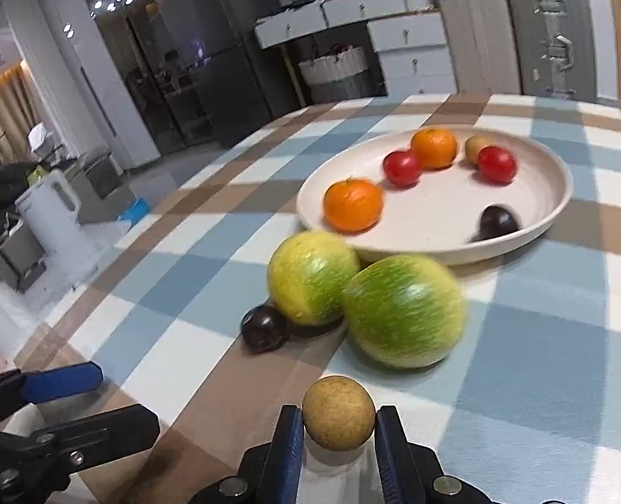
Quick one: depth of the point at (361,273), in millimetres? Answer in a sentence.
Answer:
In camera coordinates, the point at (361,273) has a depth of 157 millimeters.
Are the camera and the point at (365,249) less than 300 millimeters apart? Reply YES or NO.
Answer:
YES
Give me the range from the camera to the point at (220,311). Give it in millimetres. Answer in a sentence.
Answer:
The estimated depth of the point at (220,311) from the camera is 241 millimeters.
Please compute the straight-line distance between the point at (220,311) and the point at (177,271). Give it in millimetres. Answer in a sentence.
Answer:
The direct distance between the point at (220,311) and the point at (177,271) works out to 94 millimeters.
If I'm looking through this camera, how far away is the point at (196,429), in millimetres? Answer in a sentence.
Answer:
The range from the camera to the point at (196,429) is 168 millimeters.
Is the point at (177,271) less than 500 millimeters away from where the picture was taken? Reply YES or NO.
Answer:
YES
